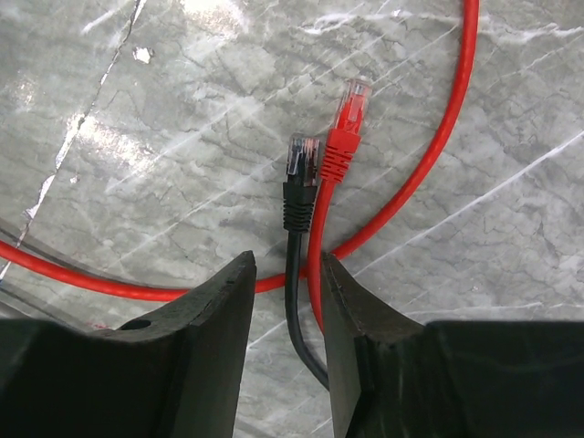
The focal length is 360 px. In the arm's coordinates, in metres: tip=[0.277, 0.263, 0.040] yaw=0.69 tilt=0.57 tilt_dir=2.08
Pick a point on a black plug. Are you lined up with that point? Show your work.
Black plug: at (299, 169)
Going straight down, the gripper lands at: (281, 237)
Offset right in the picture ≈ 0.008 m
Offset up in the picture ≈ 0.035 m
Picture right, in the arm's axes = (cos(yaw), sin(yaw)) = (cos(0.69), sin(0.69)) = (0.771, 0.637)
Picture up, in the arm's axes = (-sin(yaw), cos(yaw)) = (-0.637, 0.771)
Move = offset right * picture right + offset up * picture up = 0.008 * (0.771, 0.637) + 0.035 * (-0.637, 0.771) = (-0.016, 0.032) m
New position = tip + move = (0.277, 0.263) + (-0.016, 0.032) = (0.261, 0.295) m
Length of the move = sqrt((-0.016)^2 + 0.032^2) = 0.036 m
Lined up (within 0.02 m)? 0.036 >= 0.02, so no
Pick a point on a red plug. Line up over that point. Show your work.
Red plug: at (347, 114)
Going straight down, the gripper lands at: (281, 237)
Offset right in the picture ≈ 0.029 m
Offset up in the picture ≈ 0.058 m
Picture right, in the arm's axes = (cos(yaw), sin(yaw)) = (cos(0.69), sin(0.69)) = (0.771, 0.637)
Picture up, in the arm's axes = (-sin(yaw), cos(yaw)) = (-0.637, 0.771)
Move = offset right * picture right + offset up * picture up = 0.029 * (0.771, 0.637) + 0.058 * (-0.637, 0.771) = (-0.015, 0.063) m
New position = tip + move = (0.277, 0.263) + (-0.015, 0.063) = (0.262, 0.326) m
Length of the move = sqrt((-0.015)^2 + 0.063^2) = 0.065 m
Lined up before the move (within 0.02 m)? 0.065 >= 0.02, so no
